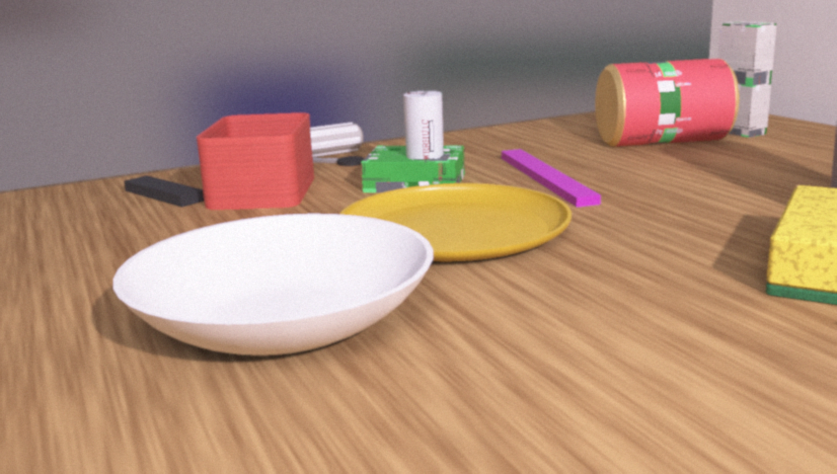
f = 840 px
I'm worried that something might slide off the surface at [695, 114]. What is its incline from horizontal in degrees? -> ~82°.
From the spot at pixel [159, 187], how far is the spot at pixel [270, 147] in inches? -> ~4.4 inches.
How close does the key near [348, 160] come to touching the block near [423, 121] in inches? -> ~1.6 inches.
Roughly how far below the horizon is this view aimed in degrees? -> ~18°.
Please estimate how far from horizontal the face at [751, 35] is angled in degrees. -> ~90°.
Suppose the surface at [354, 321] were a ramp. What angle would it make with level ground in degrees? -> ~51°.
